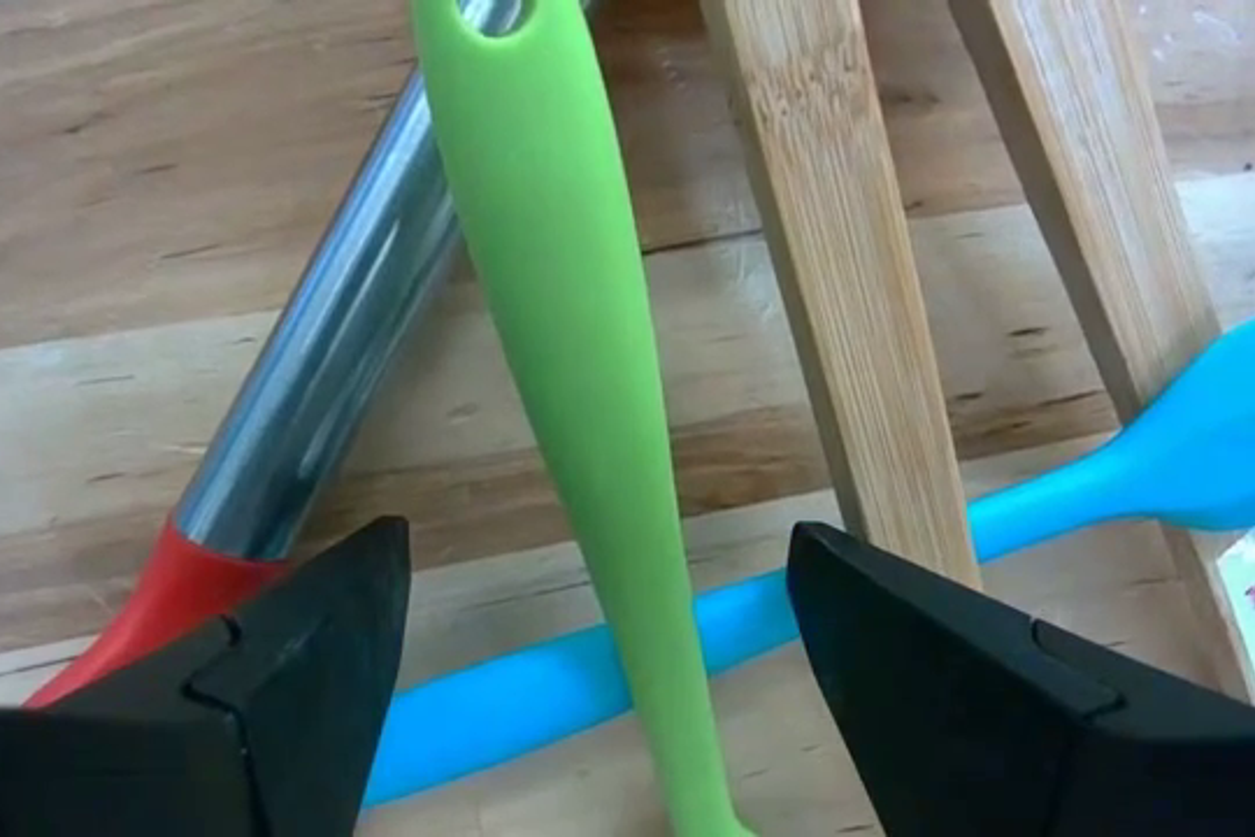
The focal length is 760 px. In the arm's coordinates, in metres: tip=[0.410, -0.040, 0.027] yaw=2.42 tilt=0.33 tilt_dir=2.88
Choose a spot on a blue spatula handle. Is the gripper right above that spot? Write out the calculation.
Blue spatula handle: at (521, 696)
Going straight down, the gripper lands at: (595, 557)
Error right in the image ≈ -0.011 m
Error up in the image ≈ -0.023 m
Image right, in the arm's axes = (cos(yaw), sin(yaw)) = (cos(2.42), sin(2.42)) = (-0.751, 0.661)
Image up, in the arm's axes = (-sin(yaw), cos(yaw)) = (-0.661, -0.751)
Move = error right × image right + error up × image up = -0.011 × (-0.751, 0.661) + (-0.023) × (-0.661, -0.751) = (0.023, 0.010) m
New position = tip + move = (0.410, -0.040) + (0.023, 0.010) = (0.433, -0.030) m
Distance to move = √(0.023² + 0.010²) = 0.025 m
Lined up (within 0.02 m)? 0.025 ≥ 0.02, so no
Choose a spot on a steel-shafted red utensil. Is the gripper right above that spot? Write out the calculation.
Steel-shafted red utensil: at (300, 370)
Going straight down, the gripper lands at: (595, 557)
Error right in the image ≈ -0.039 m
Error up in the image ≈ 0.028 m
Image right, in the arm's axes = (cos(yaw), sin(yaw)) = (cos(2.42), sin(2.42)) = (-0.751, 0.661)
Image up, in the arm's axes = (-sin(yaw), cos(yaw)) = (-0.661, -0.751)
Move = error right × image right + error up × image up = -0.039 × (-0.751, 0.661) + 0.028 × (-0.661, -0.751) = (0.011, -0.047) m
New position = tip + move = (0.410, -0.040) + (0.011, -0.047) = (0.421, -0.087) m
Distance to move = √(0.011² + (-0.047)²) = 0.048 m
Lined up (within 0.02 m)? 0.048 ≥ 0.02, so no
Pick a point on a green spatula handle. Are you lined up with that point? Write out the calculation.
Green spatula handle: at (568, 370)
Going straight down, the gripper lands at: (595, 557)
Error right in the image ≈ -0.014 m
Error up in the image ≈ 0.031 m
Image right, in the arm's axes = (cos(yaw), sin(yaw)) = (cos(2.42), sin(2.42)) = (-0.751, 0.661)
Image up, in the arm's axes = (-sin(yaw), cos(yaw)) = (-0.661, -0.751)
Move = error right × image right + error up × image up = -0.014 × (-0.751, 0.661) + 0.031 × (-0.661, -0.751) = (-0.010, -0.033) m
New position = tip + move = (0.410, -0.040) + (-0.010, -0.033) = (0.400, -0.073) m
Distance to move = √((-0.010)² + (-0.033)²) = 0.034 m
Lined up (within 0.02 m)? 0.034 ≥ 0.02, so no
